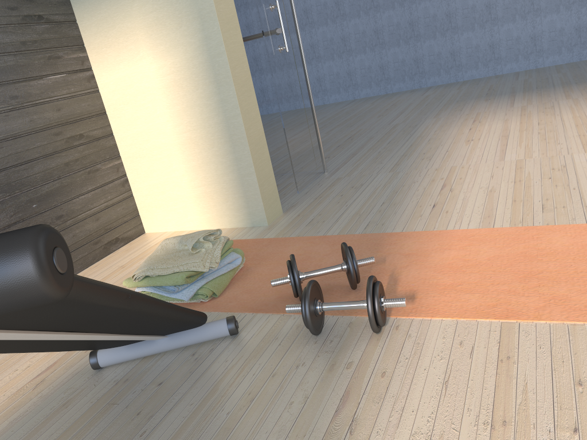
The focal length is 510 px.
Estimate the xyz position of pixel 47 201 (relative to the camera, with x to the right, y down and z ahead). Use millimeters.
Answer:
(-1242, -94, 2571)

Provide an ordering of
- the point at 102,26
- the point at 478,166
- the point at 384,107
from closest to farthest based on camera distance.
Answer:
the point at 102,26
the point at 478,166
the point at 384,107

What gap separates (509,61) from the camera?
6.71 meters

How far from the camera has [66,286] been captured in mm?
525

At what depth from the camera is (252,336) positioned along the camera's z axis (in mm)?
1704

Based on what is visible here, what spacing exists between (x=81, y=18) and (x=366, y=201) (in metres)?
1.86

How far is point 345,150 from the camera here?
14.0ft

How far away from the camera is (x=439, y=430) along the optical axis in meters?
1.14

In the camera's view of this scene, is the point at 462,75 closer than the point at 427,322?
No

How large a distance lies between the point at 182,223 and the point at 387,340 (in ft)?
5.97

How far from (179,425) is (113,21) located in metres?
2.20

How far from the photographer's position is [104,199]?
2.90m

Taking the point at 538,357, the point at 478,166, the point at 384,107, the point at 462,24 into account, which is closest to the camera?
the point at 538,357

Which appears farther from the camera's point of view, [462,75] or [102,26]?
[462,75]

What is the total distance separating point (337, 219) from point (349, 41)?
18.0ft

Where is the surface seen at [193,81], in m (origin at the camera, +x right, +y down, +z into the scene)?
(-0.52, -0.72, 2.65)

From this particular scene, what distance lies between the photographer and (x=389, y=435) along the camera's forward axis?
3.79 feet

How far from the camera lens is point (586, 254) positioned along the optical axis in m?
1.74

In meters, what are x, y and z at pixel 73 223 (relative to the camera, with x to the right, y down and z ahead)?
(-1.17, 0.02, 2.71)

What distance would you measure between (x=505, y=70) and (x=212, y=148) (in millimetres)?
5421

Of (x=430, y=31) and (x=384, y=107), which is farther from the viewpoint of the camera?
(x=430, y=31)

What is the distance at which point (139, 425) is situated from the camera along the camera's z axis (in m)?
1.38

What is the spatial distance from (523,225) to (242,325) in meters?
1.21
